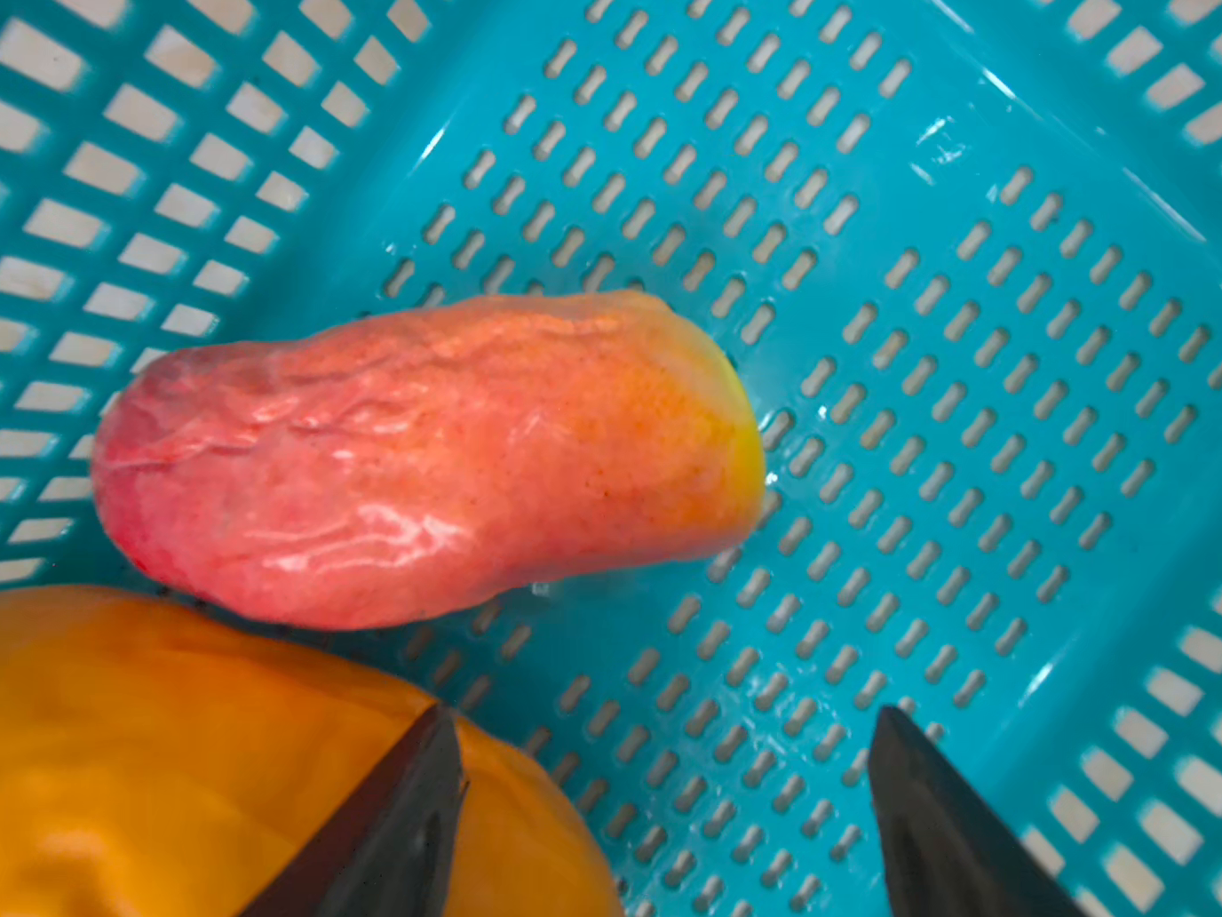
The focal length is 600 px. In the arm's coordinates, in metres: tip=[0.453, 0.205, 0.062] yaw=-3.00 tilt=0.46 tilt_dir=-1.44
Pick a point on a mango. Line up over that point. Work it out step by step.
Mango: at (399, 466)
Going straight down, the gripper lands at: (675, 638)
Error right in the image: about -0.044 m
Error up in the image: about 0.043 m
Image right, in the arm's axes = (cos(yaw), sin(yaw)) = (cos(-3.00), sin(-3.00)) = (-0.990, -0.141)
Image up, in the arm's axes = (-sin(yaw), cos(yaw)) = (0.141, -0.990)
Move = error right * image right + error up * image up = -0.044 * (-0.990, -0.141) + 0.043 * (0.141, -0.990) = (0.050, -0.036) m
Target = tip + move = (0.453, 0.205) + (0.050, -0.036) = (0.503, 0.169) m
Length of the move = sqrt(0.050^2 + (-0.036)^2) = 0.062 m
Lined up already (within 0.02 m)? 0.062 >= 0.02, so no
